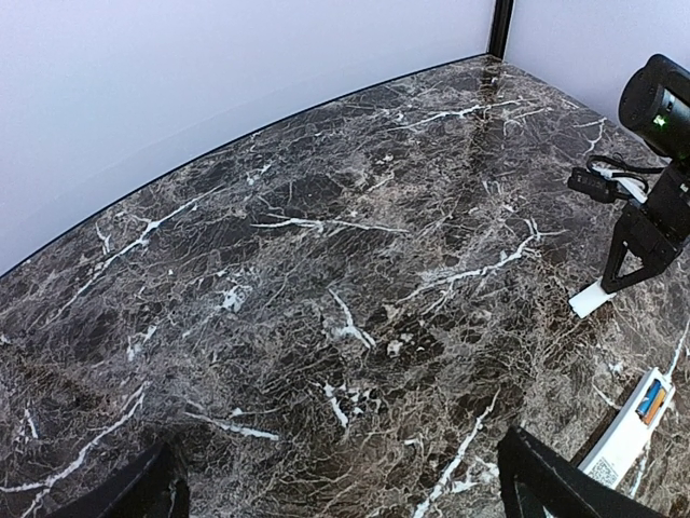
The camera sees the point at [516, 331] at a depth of 31 centimeters.
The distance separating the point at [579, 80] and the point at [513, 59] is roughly 18 centimeters.
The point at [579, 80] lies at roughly 60 centimeters from the camera.
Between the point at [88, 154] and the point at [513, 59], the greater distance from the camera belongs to the point at [513, 59].
